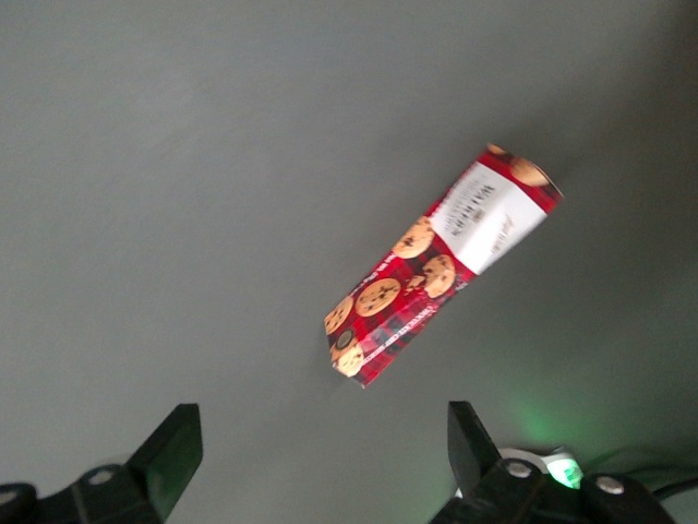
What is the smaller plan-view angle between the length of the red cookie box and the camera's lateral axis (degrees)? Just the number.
49

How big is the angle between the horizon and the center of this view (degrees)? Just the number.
68

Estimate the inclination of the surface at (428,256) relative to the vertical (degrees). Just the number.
10

